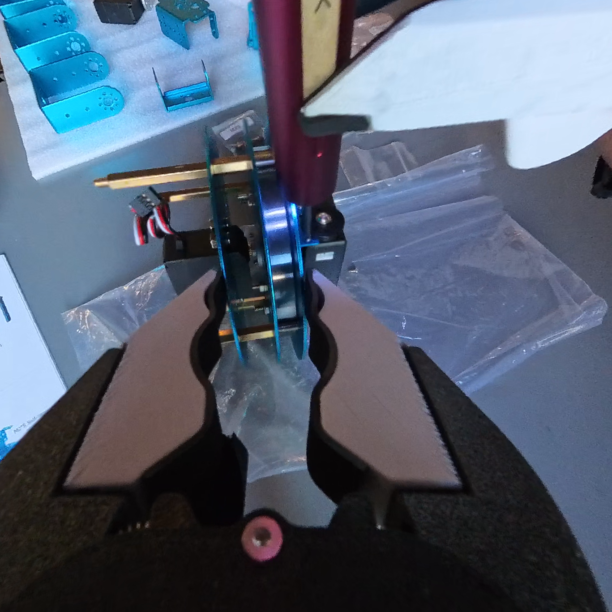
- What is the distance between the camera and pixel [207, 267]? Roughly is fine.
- 15 centimeters from the camera.
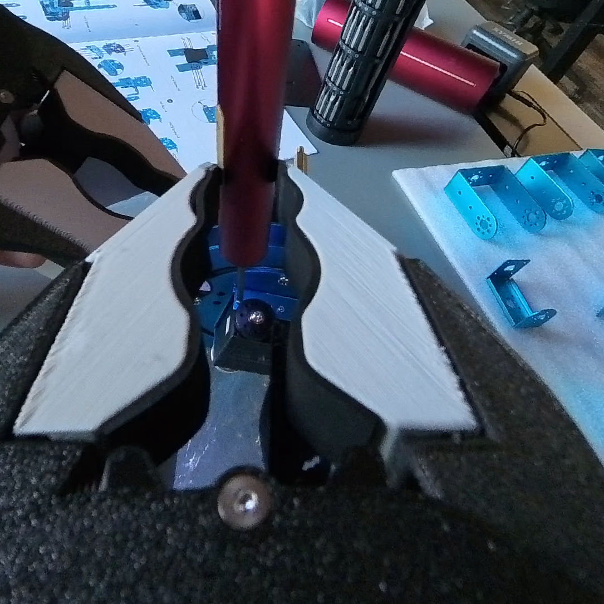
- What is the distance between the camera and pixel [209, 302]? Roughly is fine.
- 22 centimeters from the camera.
